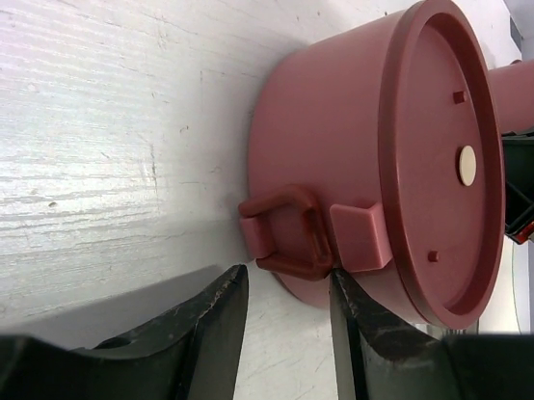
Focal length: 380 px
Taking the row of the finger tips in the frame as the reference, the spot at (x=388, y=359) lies below it.
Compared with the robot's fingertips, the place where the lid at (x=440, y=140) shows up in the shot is higher.
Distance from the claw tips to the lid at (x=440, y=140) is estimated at 9.4 cm.
